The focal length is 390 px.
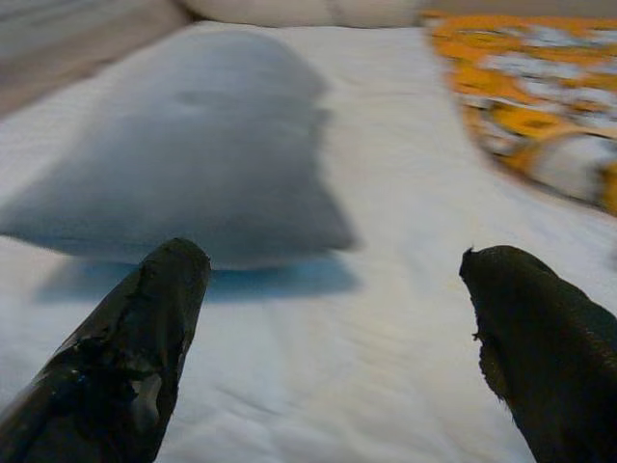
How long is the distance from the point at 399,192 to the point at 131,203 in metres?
0.296

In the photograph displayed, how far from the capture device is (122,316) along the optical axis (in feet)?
0.217

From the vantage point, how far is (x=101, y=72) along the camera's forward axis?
0.788 meters

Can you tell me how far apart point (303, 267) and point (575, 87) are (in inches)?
25.60

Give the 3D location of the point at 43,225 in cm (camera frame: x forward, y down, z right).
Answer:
(28.5, -0.4, -19.2)

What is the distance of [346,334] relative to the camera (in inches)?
12.38

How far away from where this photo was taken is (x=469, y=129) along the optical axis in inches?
22.89

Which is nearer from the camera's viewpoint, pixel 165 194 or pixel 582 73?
pixel 165 194

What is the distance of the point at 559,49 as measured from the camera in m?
0.878

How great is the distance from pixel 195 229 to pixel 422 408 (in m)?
0.207

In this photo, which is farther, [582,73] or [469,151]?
[582,73]

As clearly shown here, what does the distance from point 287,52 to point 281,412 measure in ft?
1.274

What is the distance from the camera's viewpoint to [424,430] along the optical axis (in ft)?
0.893

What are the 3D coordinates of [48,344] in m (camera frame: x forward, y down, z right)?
(0.315, 0.091, -0.208)

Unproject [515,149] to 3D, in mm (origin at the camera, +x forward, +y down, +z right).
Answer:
(479, -99, 254)

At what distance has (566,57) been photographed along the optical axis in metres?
0.837

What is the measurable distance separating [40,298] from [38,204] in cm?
10.3

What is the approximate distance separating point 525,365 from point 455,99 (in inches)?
26.78

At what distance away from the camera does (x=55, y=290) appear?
13.55 inches

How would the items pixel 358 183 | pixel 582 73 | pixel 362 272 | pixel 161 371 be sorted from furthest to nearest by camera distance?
pixel 582 73 > pixel 358 183 > pixel 362 272 > pixel 161 371

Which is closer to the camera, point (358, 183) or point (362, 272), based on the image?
point (362, 272)

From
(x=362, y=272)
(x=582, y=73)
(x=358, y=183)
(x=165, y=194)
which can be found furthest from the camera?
(x=582, y=73)

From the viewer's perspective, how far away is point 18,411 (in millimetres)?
51
